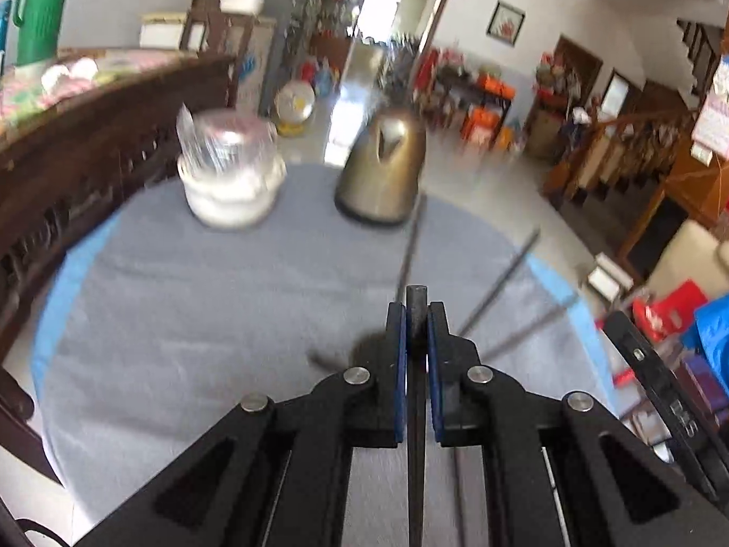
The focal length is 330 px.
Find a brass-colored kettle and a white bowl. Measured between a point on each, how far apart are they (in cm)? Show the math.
Brass-colored kettle: pixel (377, 185), depth ≈ 56.3 cm
White bowl: pixel (223, 204), depth ≈ 41.9 cm
Gap in the image plane ≈ 21.7 cm
Depth gap = 56.3 - 41.9 = 14.4 cm
Total distance = √(gap in the image plane² + depth gap²) = √(21.7² + 14.4²) = 26.0 cm
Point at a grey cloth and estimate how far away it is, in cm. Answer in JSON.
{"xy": [188, 317], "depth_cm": 30.9}
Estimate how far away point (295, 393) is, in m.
0.29
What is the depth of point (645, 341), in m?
0.15
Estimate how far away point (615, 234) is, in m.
2.39
